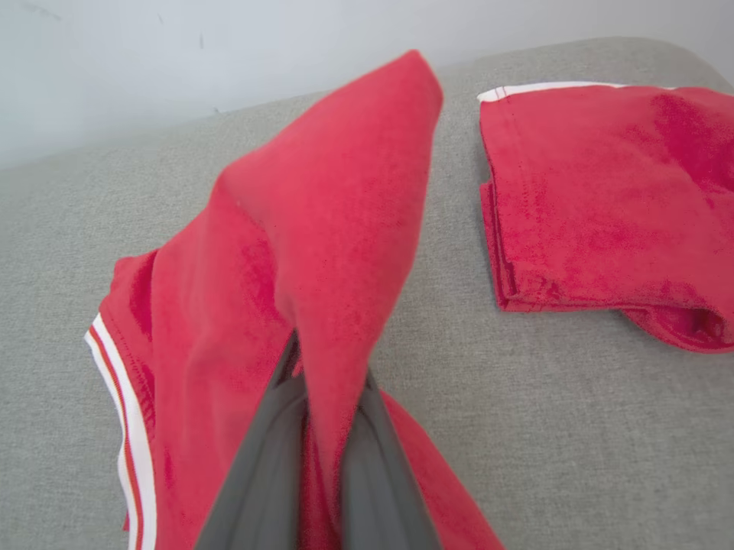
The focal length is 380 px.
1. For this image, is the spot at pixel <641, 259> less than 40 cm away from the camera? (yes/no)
yes
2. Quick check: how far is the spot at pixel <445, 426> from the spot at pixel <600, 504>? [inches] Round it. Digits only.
3
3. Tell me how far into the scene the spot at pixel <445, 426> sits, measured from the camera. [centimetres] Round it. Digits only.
19
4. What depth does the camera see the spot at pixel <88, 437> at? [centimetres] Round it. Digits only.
20
